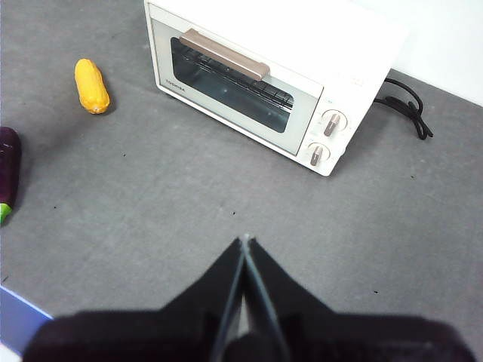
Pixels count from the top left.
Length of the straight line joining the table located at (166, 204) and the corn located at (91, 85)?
roughly 10.4 in

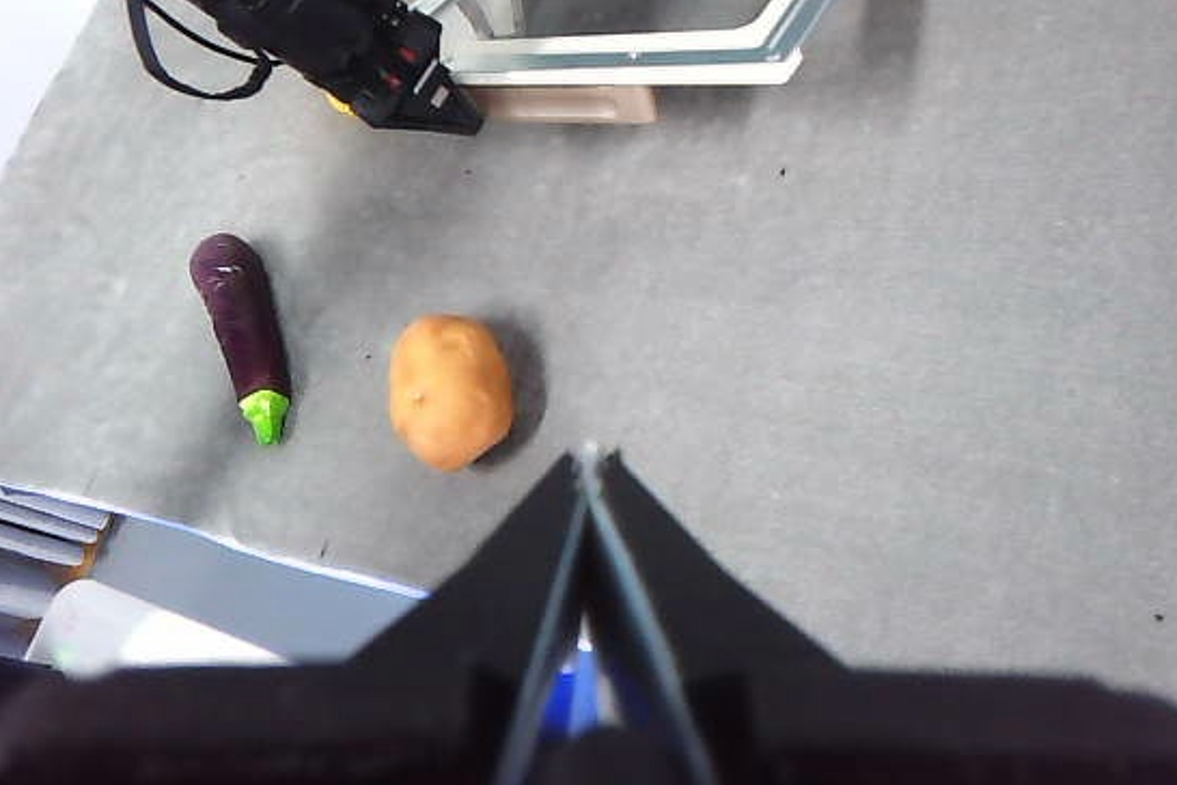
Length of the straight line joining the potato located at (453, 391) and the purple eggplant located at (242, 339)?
roughly 7.7 in

